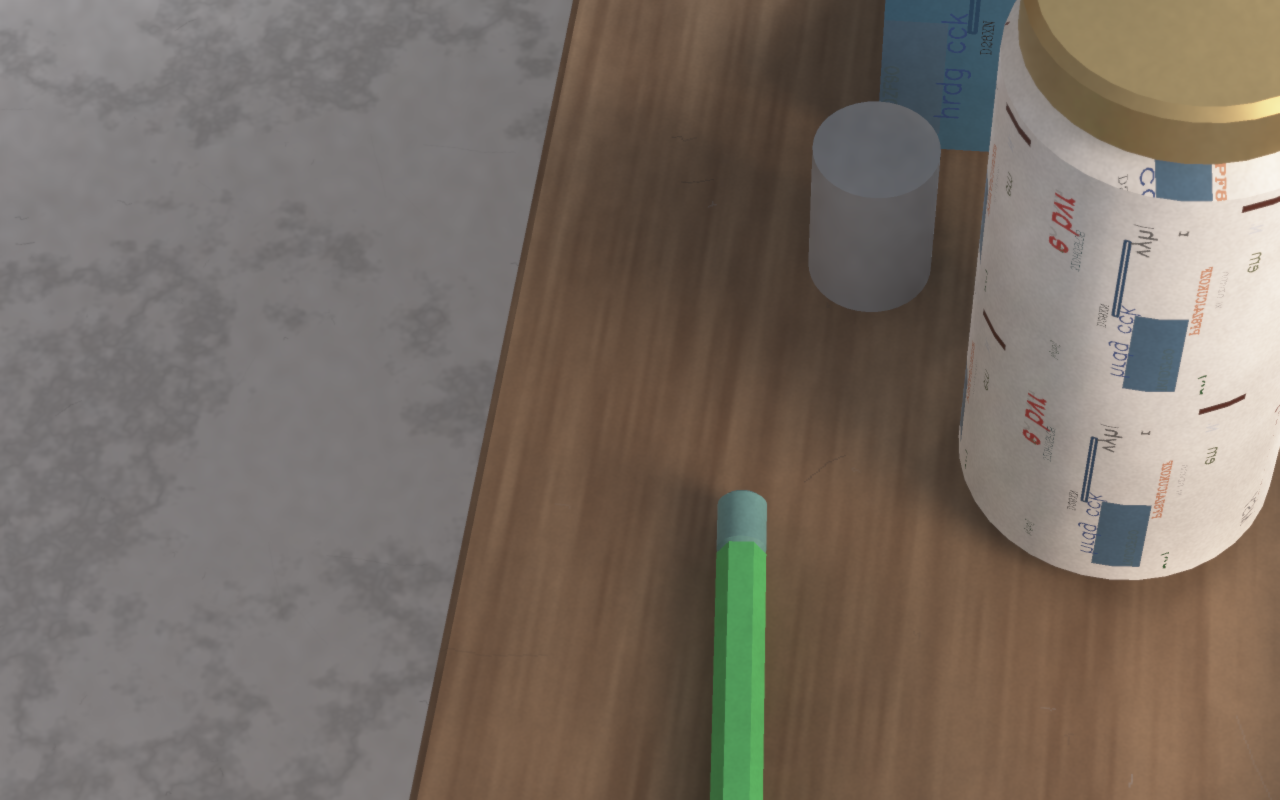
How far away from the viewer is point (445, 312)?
1.844 m

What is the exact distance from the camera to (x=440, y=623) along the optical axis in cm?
171.2

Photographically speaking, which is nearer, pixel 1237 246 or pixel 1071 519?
pixel 1237 246

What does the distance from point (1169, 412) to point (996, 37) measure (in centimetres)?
12.9

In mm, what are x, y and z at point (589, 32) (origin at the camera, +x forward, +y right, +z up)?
(745, -12, 90)

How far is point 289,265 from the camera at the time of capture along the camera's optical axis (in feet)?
6.129

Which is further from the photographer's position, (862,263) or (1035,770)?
(862,263)

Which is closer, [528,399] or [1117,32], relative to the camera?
[1117,32]

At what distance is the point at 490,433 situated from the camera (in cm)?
67.4

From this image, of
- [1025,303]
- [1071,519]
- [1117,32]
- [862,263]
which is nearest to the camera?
[1117,32]

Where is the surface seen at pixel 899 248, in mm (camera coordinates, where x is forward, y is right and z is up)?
(675, 58, 34)

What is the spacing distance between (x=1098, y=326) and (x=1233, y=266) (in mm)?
31

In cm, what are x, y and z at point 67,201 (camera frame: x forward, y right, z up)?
(190.3, -35.8, 12.4)

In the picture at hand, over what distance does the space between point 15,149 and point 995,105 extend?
1437 mm

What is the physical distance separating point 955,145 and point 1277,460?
0.111 meters

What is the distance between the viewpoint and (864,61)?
2.420ft

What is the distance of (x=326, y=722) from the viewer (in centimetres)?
167.5

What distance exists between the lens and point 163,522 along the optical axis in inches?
69.16

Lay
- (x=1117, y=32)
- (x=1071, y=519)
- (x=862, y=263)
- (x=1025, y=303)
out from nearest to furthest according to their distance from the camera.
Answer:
1. (x=1117, y=32)
2. (x=1025, y=303)
3. (x=1071, y=519)
4. (x=862, y=263)

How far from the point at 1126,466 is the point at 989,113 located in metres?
0.129

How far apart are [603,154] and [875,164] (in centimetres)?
8.3

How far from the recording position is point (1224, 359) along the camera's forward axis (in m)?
0.581

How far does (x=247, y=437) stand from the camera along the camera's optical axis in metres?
1.791
